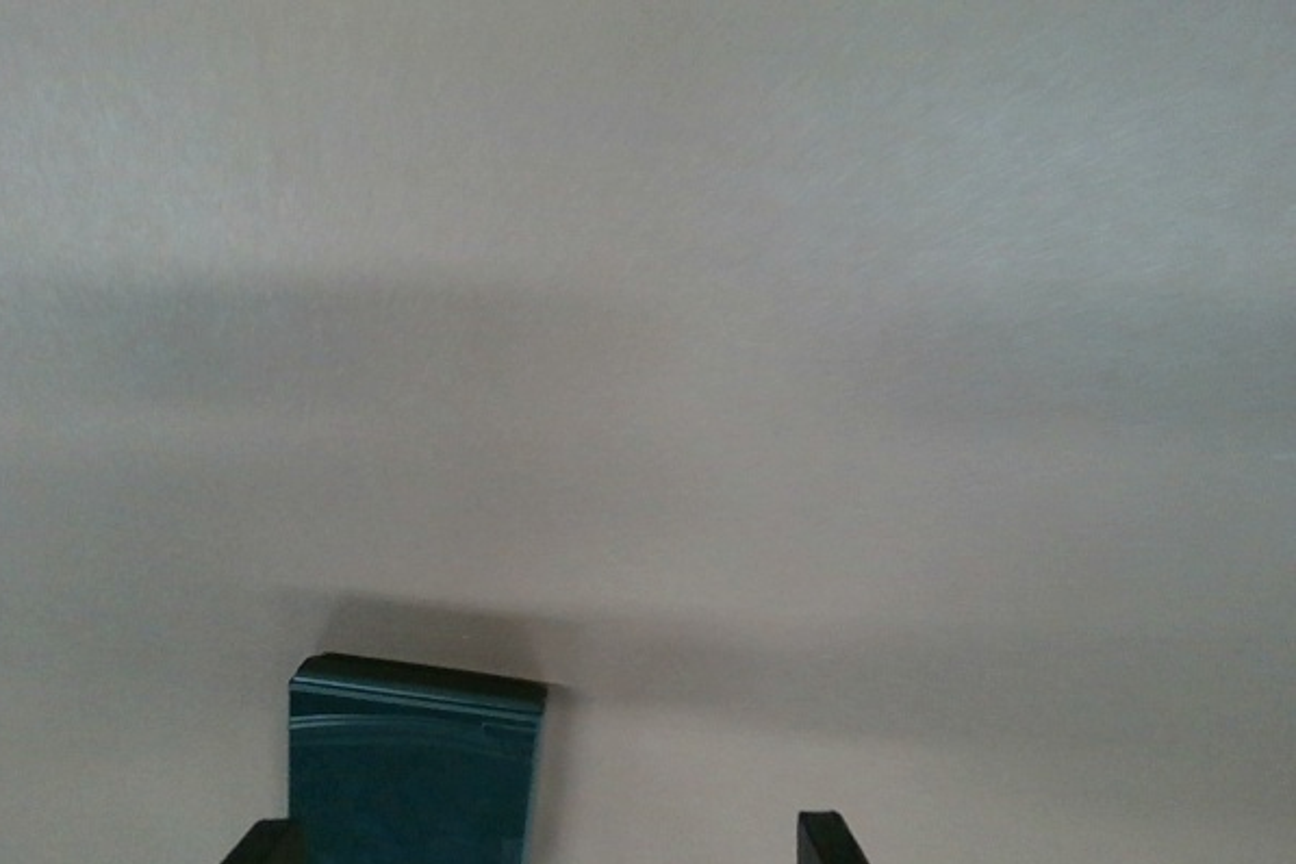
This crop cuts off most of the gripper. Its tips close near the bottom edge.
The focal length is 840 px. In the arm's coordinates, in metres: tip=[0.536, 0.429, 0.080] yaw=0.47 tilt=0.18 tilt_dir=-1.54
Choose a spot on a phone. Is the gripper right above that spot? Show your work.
Phone: pixel (420, 815)
Spot straight below the gripper: (589, 648)
Error right in the image: about -0.049 m
Error up in the image: about -0.046 m
Image right, in the arm's axes = (cos(yaw), sin(yaw)) = (cos(0.47), sin(0.47)) = (0.892, 0.453)
Image up, in the arm's axes = (-sin(yaw), cos(yaw)) = (-0.453, 0.892)
Move = error right * image right + error up * image up = -0.049 * (0.892, 0.453) + (-0.046) * (-0.453, 0.892) = (-0.023, -0.063) m
Goal = tip + move = (0.536, 0.429) + (-0.023, -0.063) = (0.513, 0.366) m
Length of the move = sqrt((-0.023)^2 + (-0.063)^2) = 0.067 m
Lined up (within 0.02 m)? 0.067 >= 0.02, so no
